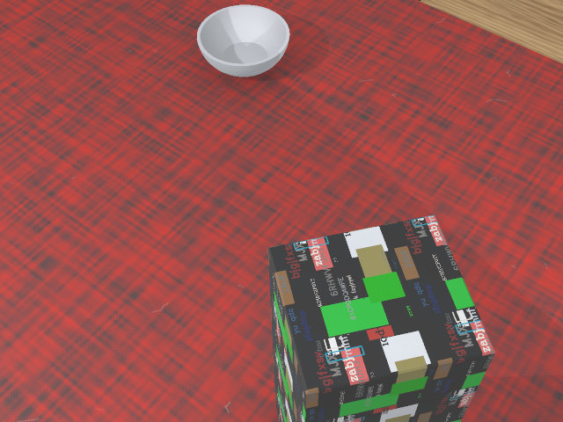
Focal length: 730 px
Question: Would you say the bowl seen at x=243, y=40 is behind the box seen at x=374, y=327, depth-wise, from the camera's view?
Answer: Yes

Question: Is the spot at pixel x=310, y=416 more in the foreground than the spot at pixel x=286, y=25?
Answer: Yes

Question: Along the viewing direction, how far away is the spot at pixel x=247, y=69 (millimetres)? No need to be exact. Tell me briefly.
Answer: Maybe 628 mm.

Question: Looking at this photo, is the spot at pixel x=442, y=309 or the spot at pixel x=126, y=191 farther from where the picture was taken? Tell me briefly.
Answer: The spot at pixel x=126, y=191 is farther.

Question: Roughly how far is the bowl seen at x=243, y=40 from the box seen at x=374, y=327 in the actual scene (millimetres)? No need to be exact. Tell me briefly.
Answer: Roughly 441 mm in a straight line.

